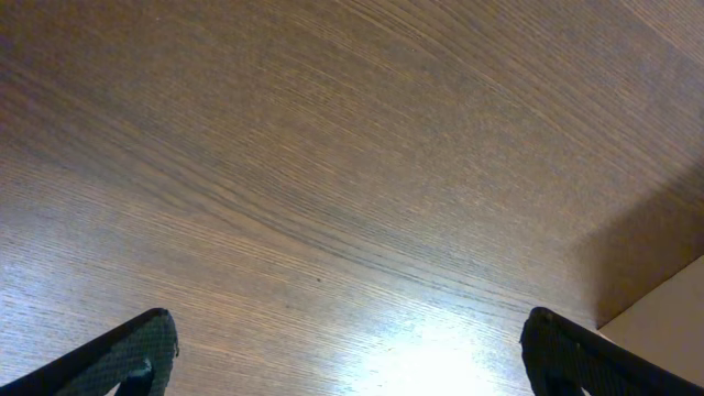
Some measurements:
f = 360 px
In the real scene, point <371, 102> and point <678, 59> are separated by 269 millimeters, point to point.
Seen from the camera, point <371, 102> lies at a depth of 253 millimeters.
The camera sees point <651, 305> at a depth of 348 millimeters.
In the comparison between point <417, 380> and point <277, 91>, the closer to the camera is point <277, 91>.
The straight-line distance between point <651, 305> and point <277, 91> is 402 millimeters.
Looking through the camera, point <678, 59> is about 298 millimeters away.
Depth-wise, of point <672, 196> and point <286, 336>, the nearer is point <286, 336>.
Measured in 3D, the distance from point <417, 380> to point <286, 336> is 132 millimeters.
